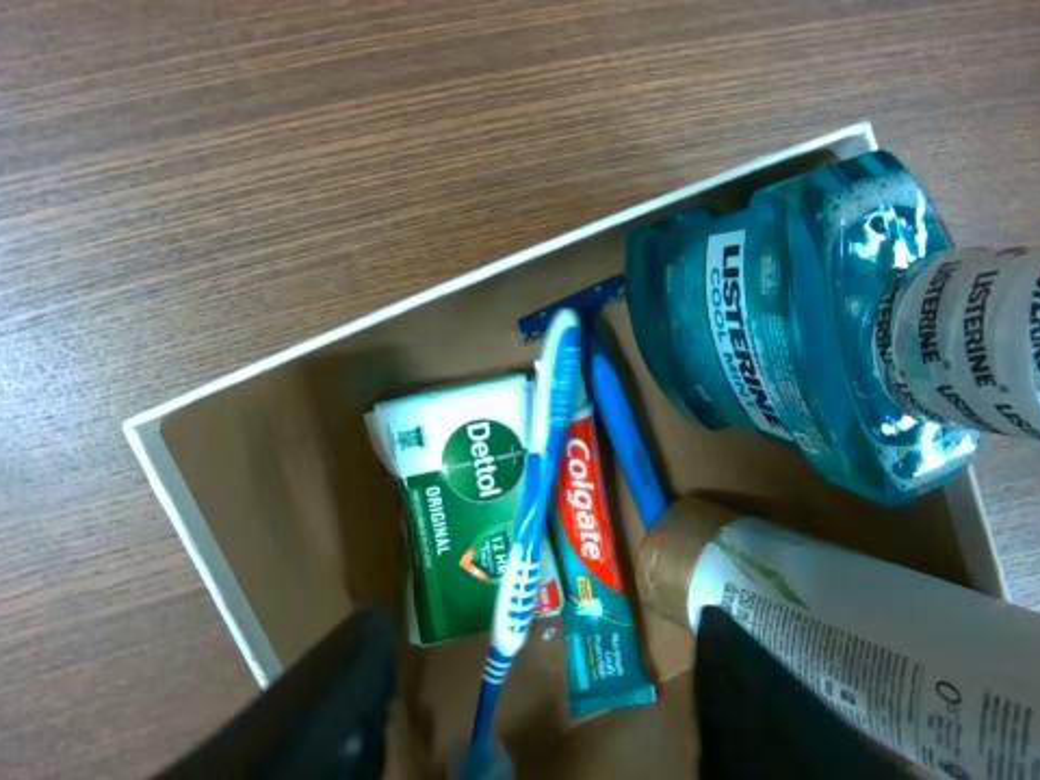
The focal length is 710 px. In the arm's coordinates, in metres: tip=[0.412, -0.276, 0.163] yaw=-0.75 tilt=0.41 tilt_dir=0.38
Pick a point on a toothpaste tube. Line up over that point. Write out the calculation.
Toothpaste tube: at (612, 683)
Where the gripper would land: (468, 454)
Error right in the image ≈ 0.059 m
Error up in the image ≈ -0.097 m
Image right, in the arm's axes = (cos(yaw), sin(yaw)) = (cos(-0.75), sin(-0.75)) = (0.732, -0.682)
Image up, in the arm's axes = (-sin(yaw), cos(yaw)) = (0.682, 0.732)
Move = error right × image right + error up × image up = 0.059 × (0.732, -0.682) + (-0.097) × (0.682, 0.732) = (-0.023, -0.111) m
New position = tip + move = (0.412, -0.276) + (-0.023, -0.111) = (0.389, -0.387) m
Distance to move = √((-0.023)² + (-0.111)²) = 0.113 m
Lined up before the move (within 0.02 m)? 0.113 ≥ 0.02, so no
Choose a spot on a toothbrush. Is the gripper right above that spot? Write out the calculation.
Toothbrush: at (557, 365)
Where the gripper would land: (468, 454)
Error right in the image ≈ 0.031 m
Error up in the image ≈ 0.029 m
Image right, in the arm's axes = (cos(yaw), sin(yaw)) = (cos(-0.75), sin(-0.75)) = (0.732, -0.682)
Image up, in the arm's axes = (-sin(yaw), cos(yaw)) = (0.682, 0.732)
Move = error right × image right + error up × image up = 0.031 × (0.732, -0.682) + 0.029 × (0.682, 0.732) = (0.042, 0.000) m
New position = tip + move = (0.412, -0.276) + (0.042, 0.000) = (0.454, -0.276) m
Distance to move = √(0.042² + 0.000²) = 0.042 m
Lined up (within 0.02 m)? 0.042 ≥ 0.02, so no
